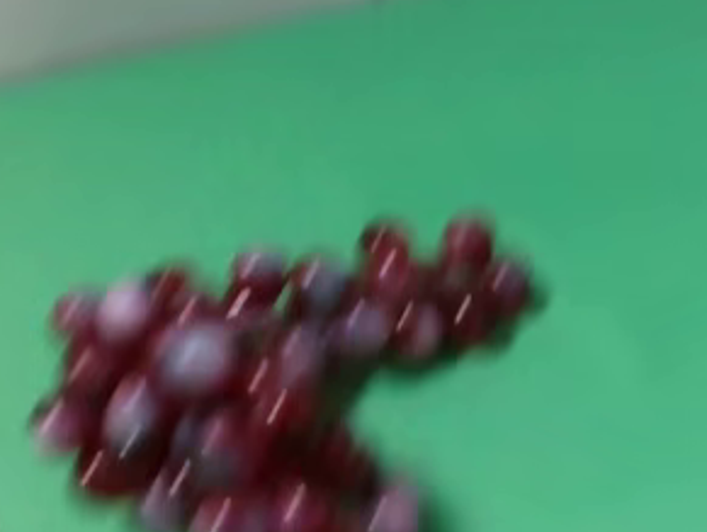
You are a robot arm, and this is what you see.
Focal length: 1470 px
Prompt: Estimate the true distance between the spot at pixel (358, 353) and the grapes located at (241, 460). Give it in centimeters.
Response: 7

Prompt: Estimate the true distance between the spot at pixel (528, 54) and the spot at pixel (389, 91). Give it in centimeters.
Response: 5

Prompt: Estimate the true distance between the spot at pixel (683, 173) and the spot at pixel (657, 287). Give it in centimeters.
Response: 5

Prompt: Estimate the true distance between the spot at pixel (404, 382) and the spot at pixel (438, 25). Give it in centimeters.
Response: 17

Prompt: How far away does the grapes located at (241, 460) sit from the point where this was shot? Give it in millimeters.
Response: 331

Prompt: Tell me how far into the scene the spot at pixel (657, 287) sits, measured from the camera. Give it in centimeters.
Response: 40

